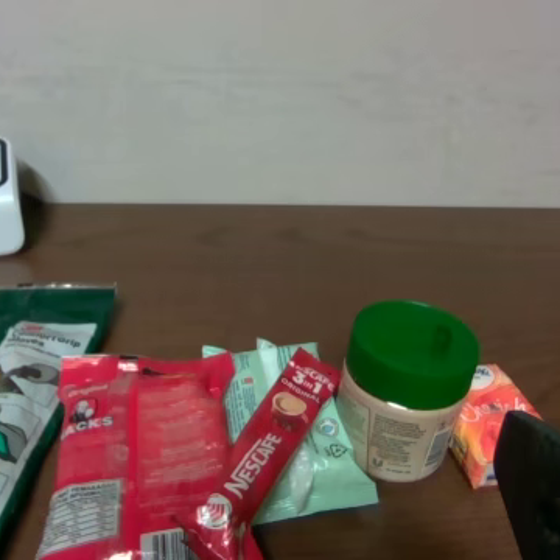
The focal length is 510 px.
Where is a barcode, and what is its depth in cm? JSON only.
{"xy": [441, 442], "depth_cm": 26.9}
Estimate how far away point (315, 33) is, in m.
0.52
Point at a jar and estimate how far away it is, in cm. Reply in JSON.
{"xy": [413, 357], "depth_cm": 25.0}
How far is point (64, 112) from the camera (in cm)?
55.3
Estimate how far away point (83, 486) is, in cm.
24.6
